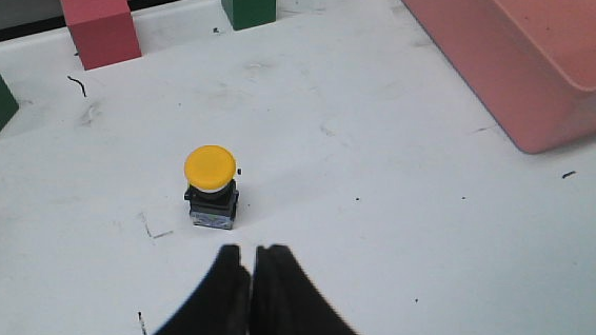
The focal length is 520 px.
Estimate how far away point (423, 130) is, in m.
0.481
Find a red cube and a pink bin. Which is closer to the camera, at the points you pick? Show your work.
Red cube: pixel (96, 11), depth ≈ 48.1 cm
Pink bin: pixel (536, 60), depth ≈ 41.1 cm
Comparison: 41.1 < 48.1
Answer: pink bin
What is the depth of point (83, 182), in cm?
44.6
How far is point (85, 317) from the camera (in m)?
0.380
